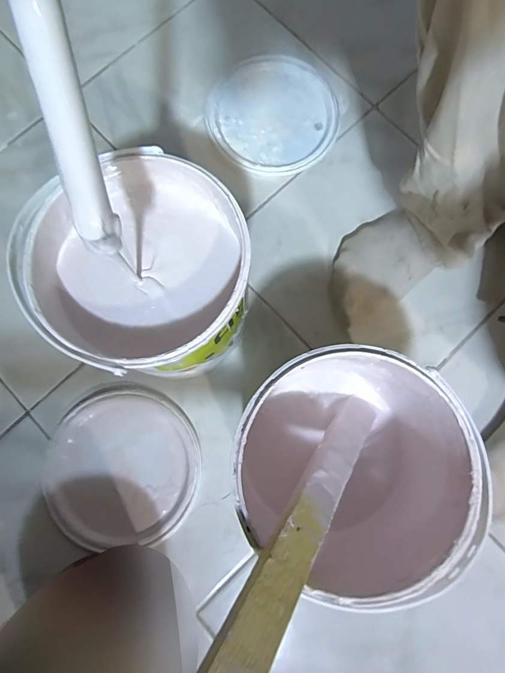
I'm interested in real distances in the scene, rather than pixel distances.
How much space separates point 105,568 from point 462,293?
0.517 m

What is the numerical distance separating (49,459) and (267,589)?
0.333 meters

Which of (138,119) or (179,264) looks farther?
(138,119)

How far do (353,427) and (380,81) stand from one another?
47.2 cm

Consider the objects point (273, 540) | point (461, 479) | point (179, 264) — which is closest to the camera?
point (273, 540)

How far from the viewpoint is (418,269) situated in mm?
457

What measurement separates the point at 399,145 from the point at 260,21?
273 mm

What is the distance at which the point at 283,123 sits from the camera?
53.5 cm

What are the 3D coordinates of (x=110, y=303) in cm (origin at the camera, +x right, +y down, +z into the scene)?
(-12.7, -3.0, 35.6)

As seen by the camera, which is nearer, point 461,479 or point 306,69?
point 461,479

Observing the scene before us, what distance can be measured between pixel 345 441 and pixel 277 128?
1.359ft

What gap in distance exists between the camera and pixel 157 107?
541mm

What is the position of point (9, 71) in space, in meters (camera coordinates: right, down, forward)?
(-0.335, -0.366, 0.550)

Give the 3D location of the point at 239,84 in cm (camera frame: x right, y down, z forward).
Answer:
(-1.8, -34.3, 54.3)

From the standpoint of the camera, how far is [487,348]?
494mm

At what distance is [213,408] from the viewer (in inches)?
18.57

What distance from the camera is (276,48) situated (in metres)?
0.559

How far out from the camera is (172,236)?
1.190 ft

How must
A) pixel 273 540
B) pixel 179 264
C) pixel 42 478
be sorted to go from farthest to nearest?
1. pixel 42 478
2. pixel 179 264
3. pixel 273 540

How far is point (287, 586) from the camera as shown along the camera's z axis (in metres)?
0.246

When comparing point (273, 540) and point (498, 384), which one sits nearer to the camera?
point (273, 540)

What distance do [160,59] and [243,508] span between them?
593mm

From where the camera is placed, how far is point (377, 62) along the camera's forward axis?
1.785 feet
